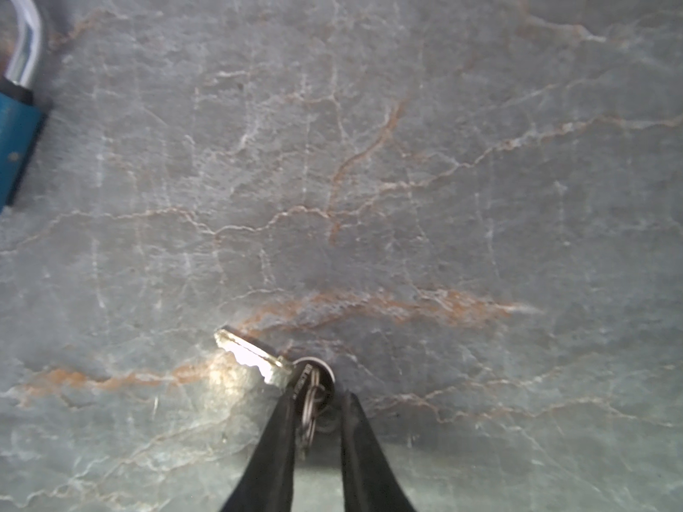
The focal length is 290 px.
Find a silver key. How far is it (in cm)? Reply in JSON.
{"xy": [274, 366], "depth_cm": 9.7}
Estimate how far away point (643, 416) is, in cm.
9.4
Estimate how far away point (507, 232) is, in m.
0.091
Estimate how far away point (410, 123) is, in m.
0.089
